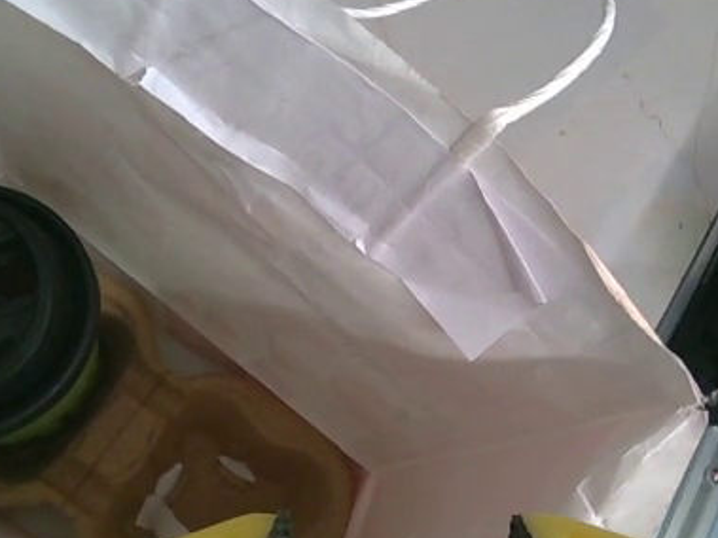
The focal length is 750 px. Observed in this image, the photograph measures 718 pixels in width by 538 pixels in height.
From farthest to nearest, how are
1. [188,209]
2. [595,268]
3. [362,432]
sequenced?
[362,432] > [188,209] > [595,268]

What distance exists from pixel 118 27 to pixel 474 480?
161 mm

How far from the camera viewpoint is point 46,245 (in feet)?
0.816

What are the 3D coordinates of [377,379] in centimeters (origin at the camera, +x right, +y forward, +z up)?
(0.7, 25.7, -3.8)

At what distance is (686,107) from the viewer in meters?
0.545

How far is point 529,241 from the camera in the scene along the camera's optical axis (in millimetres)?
165

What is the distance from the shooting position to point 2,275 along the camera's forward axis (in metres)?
0.242

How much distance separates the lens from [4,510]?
0.309 meters

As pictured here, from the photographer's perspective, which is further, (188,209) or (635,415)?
(188,209)

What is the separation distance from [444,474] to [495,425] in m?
0.048

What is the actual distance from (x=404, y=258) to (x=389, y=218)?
0.039ft

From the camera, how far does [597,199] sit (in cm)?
49.3

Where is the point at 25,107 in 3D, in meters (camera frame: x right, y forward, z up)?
(-0.108, 0.246, 0.053)

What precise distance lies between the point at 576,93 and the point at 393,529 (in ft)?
1.145

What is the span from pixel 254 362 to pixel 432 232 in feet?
0.551

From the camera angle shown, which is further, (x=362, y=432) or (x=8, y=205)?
(x=362, y=432)

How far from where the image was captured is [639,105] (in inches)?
20.86

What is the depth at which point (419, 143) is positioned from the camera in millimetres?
165

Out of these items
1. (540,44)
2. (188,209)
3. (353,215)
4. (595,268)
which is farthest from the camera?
(540,44)

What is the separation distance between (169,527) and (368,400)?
0.116m

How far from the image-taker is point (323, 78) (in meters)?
0.165

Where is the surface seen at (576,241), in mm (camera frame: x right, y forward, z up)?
(47, 158, 6)
